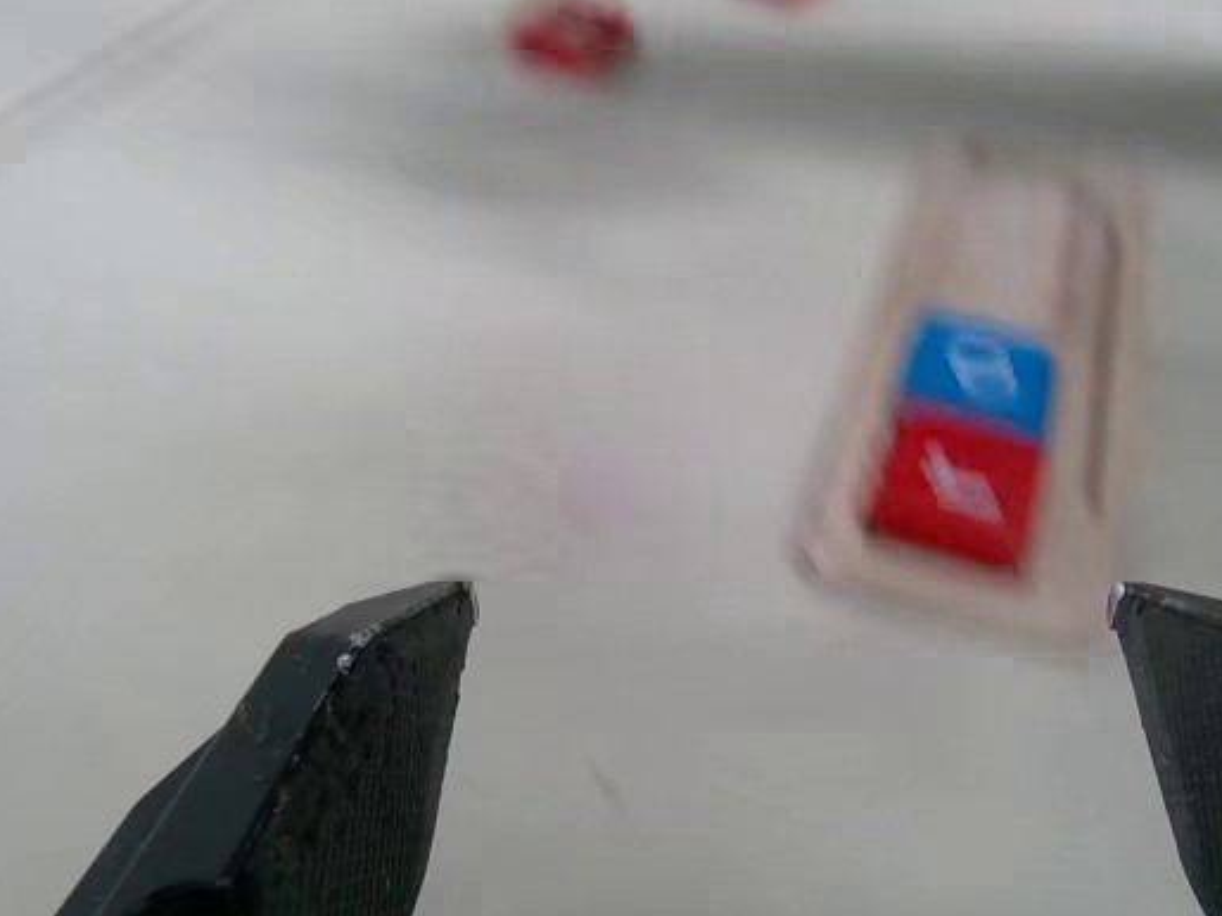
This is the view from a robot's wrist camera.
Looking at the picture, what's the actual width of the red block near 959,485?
3 cm

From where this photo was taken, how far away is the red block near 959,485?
19 cm

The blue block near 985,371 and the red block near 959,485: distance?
4 cm

